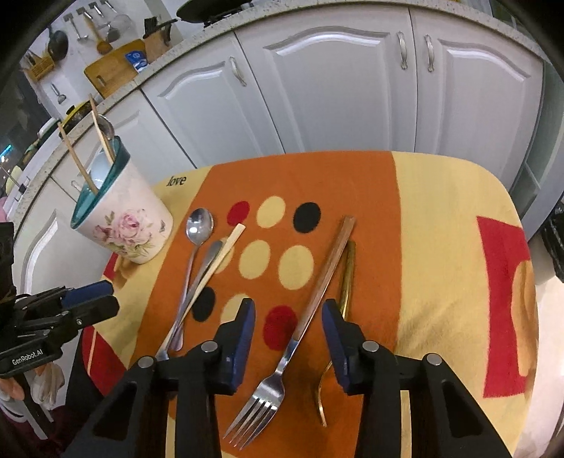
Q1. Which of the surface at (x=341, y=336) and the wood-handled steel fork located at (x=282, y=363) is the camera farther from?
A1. the wood-handled steel fork located at (x=282, y=363)

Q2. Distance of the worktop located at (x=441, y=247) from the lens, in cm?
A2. roughly 15.0cm

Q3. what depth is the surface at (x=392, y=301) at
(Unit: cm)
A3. roughly 14.4cm

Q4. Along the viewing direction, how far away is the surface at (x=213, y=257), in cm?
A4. roughly 21.7cm

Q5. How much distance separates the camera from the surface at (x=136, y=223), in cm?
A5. roughly 21.1cm

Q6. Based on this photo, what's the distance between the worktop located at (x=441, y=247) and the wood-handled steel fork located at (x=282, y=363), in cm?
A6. roughly 15.9cm

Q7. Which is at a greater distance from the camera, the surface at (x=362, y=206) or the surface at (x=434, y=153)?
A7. the surface at (x=434, y=153)

